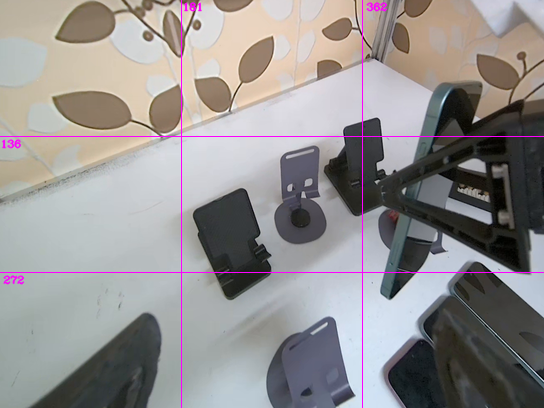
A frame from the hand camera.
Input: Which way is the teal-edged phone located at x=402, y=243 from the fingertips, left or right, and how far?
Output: right by 7.0 centimetres
